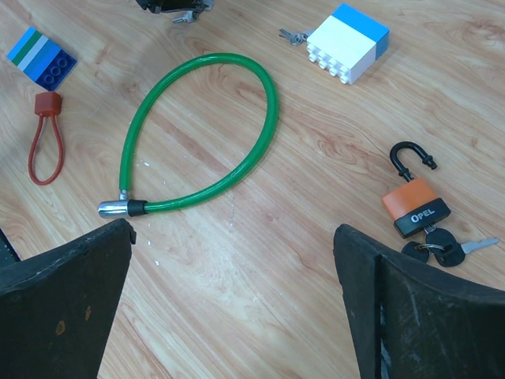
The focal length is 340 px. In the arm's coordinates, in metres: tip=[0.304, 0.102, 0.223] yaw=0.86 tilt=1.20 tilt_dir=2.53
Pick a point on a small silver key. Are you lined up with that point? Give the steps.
Small silver key: pixel (470, 246)
Where the gripper would land if lowered vertically: (296, 267)
Offset right in the picture ≈ 0.157 m
Offset up in the picture ≈ 0.012 m
Picture right, in the arm's axes = (cos(yaw), sin(yaw)) = (cos(0.86), sin(0.86)) = (0.652, 0.758)
Picture up, in the arm's axes = (-sin(yaw), cos(yaw)) = (-0.758, 0.652)
Move = offset right · picture right + offset up · picture up = 0.157 · (0.652, 0.758) + 0.012 · (-0.758, 0.652) = (0.093, 0.127) m
Goal = tip + move = (0.304, 0.102) + (0.093, 0.127) = (0.397, 0.229) m
Distance to move = √(0.093² + 0.127²) = 0.157 m
Lined up (within 0.02 m)? 0.157 ≥ 0.02, so no
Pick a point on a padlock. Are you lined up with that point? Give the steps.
Padlock: pixel (417, 208)
Where the gripper would land if lowered vertically: (296, 267)
Offset right in the picture ≈ 0.114 m
Offset up in the picture ≈ 0.045 m
Picture right, in the arm's axes = (cos(yaw), sin(yaw)) = (cos(0.86), sin(0.86)) = (0.652, 0.758)
Picture up, in the arm's axes = (-sin(yaw), cos(yaw)) = (-0.758, 0.652)
Move = offset right · picture right + offset up · picture up = 0.114 · (0.652, 0.758) + 0.045 · (-0.758, 0.652) = (0.040, 0.116) m
Goal = tip + move = (0.304, 0.102) + (0.040, 0.116) = (0.344, 0.218) m
Distance to move = √(0.040² + 0.116²) = 0.123 m
Lined up (within 0.02 m)? 0.123 ≥ 0.02, so no
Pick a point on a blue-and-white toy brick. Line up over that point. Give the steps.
Blue-and-white toy brick: pixel (347, 43)
Where the gripper would land if lowered vertically: (296, 267)
Offset right in the picture ≈ 0.071 m
Offset up in the picture ≈ 0.225 m
Picture right, in the arm's axes = (cos(yaw), sin(yaw)) = (cos(0.86), sin(0.86)) = (0.652, 0.758)
Picture up, in the arm's axes = (-sin(yaw), cos(yaw)) = (-0.758, 0.652)
Move = offset right · picture right + offset up · picture up = 0.071 · (0.652, 0.758) + 0.225 · (-0.758, 0.652) = (-0.124, 0.201) m
Goal = tip + move = (0.304, 0.102) + (-0.124, 0.201) = (0.180, 0.303) m
Distance to move = √((-0.124)² + 0.201²) = 0.236 m
Lined up to begin with (within 0.02 m)? 0.236 ≥ 0.02, so no
